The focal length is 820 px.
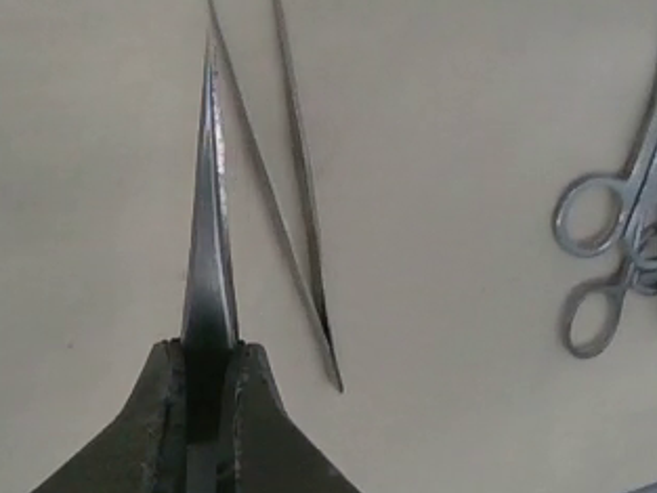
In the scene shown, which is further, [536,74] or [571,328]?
[571,328]

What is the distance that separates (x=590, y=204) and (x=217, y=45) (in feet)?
0.471

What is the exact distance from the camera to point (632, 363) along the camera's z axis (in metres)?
0.322

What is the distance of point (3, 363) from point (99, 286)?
3.3 centimetres

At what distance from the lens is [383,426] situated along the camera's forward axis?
0.919ft

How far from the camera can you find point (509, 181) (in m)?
0.265

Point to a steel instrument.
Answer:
(208,204)

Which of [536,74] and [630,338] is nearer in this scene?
[536,74]

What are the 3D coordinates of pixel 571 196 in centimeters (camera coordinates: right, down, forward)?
(8.0, -1.7, 27.7)

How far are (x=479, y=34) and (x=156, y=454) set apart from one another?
0.595ft

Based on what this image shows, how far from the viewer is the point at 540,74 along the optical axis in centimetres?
25.4

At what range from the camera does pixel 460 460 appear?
30.2cm

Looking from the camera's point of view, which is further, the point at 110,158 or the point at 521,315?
the point at 521,315

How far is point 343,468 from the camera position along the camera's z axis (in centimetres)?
28.0

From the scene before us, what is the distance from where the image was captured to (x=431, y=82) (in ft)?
0.784

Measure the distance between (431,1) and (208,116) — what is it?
0.071 meters

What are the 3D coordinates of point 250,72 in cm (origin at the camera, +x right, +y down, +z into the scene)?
(-2.1, -4.6, 21.4)

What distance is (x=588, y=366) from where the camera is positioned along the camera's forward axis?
311 millimetres
